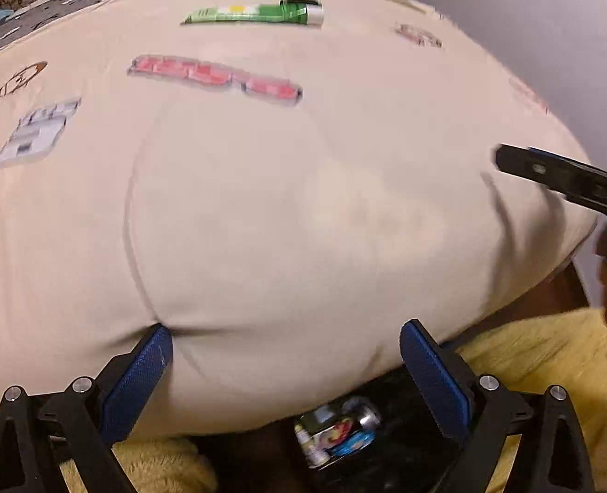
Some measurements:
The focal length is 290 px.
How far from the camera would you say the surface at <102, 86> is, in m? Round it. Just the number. 0.15
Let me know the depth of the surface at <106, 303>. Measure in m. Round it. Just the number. 0.09
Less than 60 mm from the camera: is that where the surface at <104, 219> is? no
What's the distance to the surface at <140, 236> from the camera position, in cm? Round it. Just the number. 10
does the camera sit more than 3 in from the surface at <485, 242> yes
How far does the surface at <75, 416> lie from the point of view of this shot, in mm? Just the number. 45
